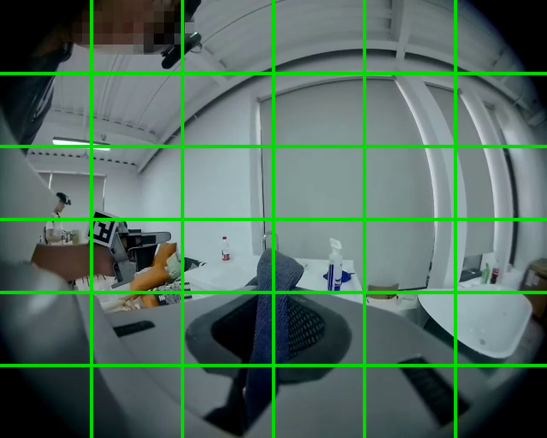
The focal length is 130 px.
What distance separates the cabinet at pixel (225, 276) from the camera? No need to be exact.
707 millimeters
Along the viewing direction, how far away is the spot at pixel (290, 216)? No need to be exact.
1134 millimeters
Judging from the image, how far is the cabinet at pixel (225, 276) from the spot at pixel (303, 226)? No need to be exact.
723 millimeters
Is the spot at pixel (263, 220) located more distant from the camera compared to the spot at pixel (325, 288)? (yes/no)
yes
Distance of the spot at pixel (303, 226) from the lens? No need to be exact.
1090 millimeters
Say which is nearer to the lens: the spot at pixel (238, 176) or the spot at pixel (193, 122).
the spot at pixel (238, 176)
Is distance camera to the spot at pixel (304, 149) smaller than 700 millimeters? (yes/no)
no
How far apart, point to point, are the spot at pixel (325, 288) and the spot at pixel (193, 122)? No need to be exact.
2539 millimeters
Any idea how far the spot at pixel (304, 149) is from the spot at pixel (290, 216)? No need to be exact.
617 millimeters
